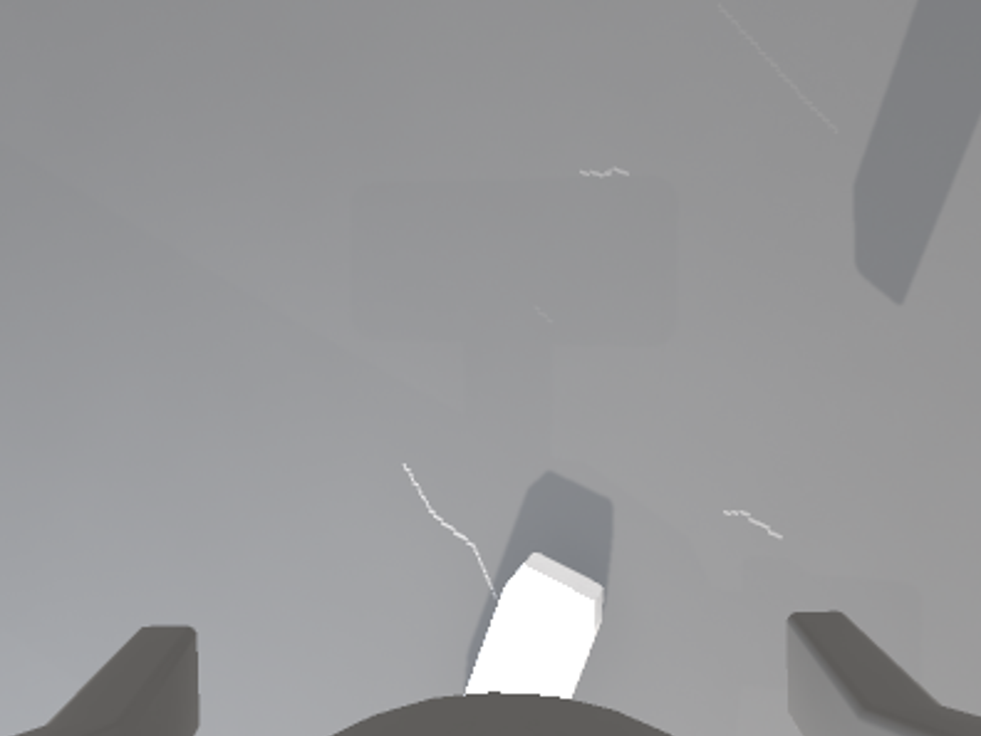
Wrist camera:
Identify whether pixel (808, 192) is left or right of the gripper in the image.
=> Right.
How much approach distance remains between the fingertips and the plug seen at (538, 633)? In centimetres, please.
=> Approximately 3.8 centimetres.
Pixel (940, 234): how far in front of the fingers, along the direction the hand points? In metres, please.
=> Approximately 0.020 metres.
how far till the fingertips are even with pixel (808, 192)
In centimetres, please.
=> Approximately 2.8 centimetres.
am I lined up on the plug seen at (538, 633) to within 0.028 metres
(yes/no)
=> Yes.
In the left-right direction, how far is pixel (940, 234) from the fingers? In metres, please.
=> Right by 0.074 metres.
